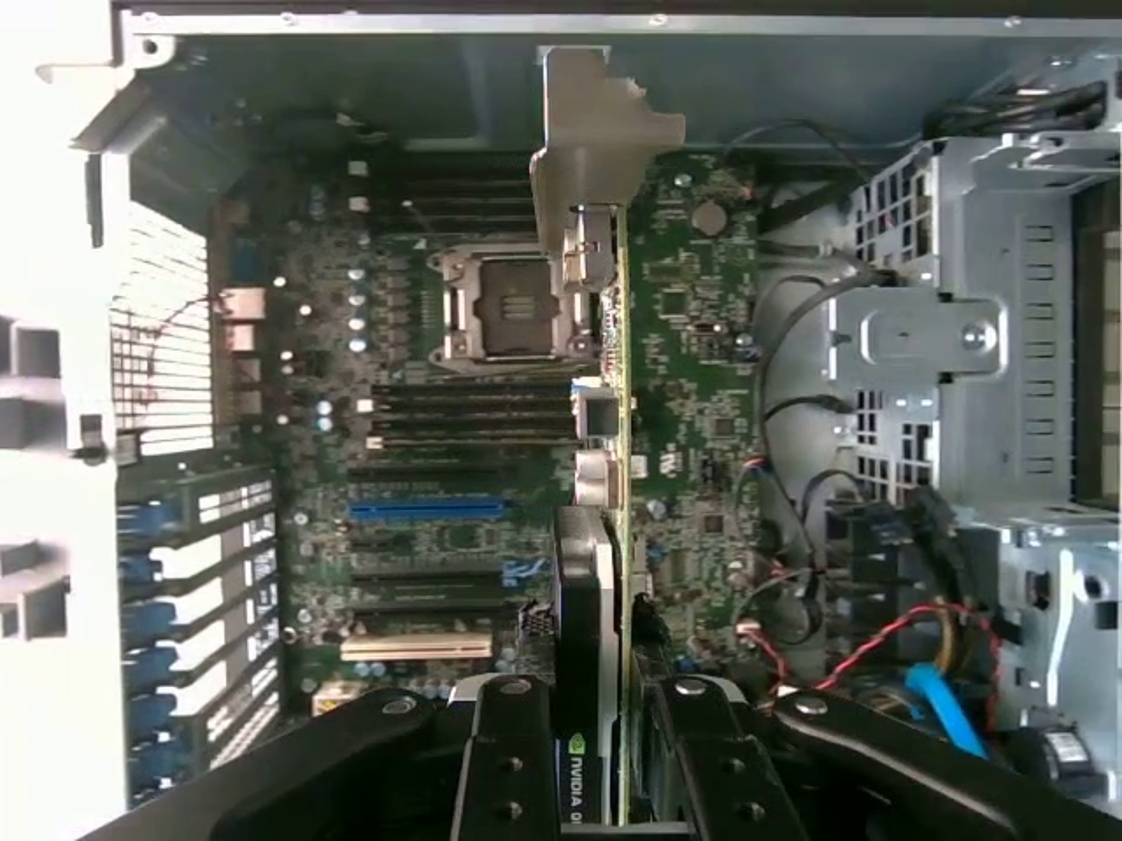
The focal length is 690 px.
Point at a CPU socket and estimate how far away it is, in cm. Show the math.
Location: (512, 319)
Endpoints: (444, 308), (588, 308)
Apparent size = 588 - 444 = 144 px
Physical size ≈ 8.3 cm
Depth = focal length * physical size / apparent size = 690 * 8.3 / 144 = 39.8 cm
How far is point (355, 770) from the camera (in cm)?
8.7
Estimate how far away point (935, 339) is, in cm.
33.3
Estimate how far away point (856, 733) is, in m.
0.093
